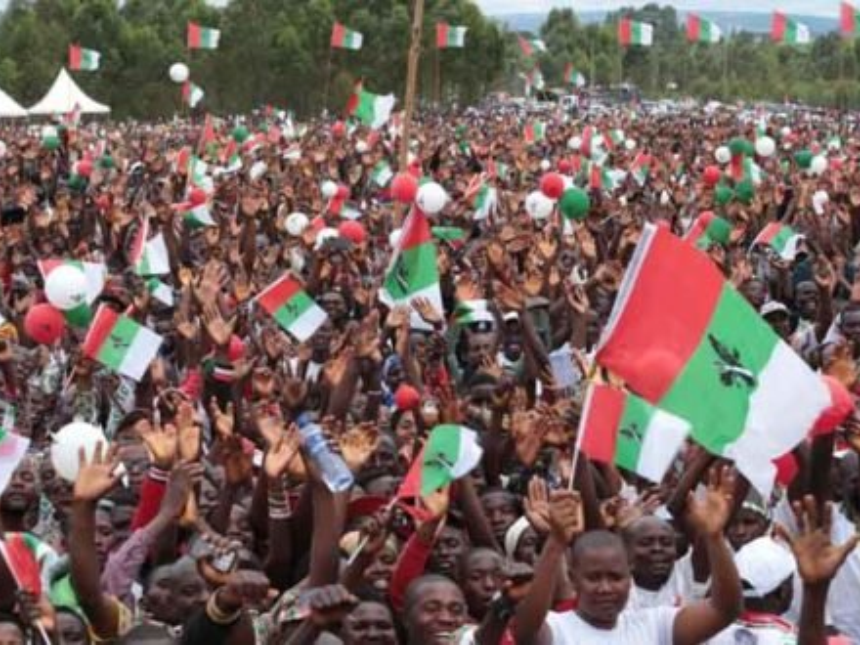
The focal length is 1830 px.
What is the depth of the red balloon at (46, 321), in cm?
893.0
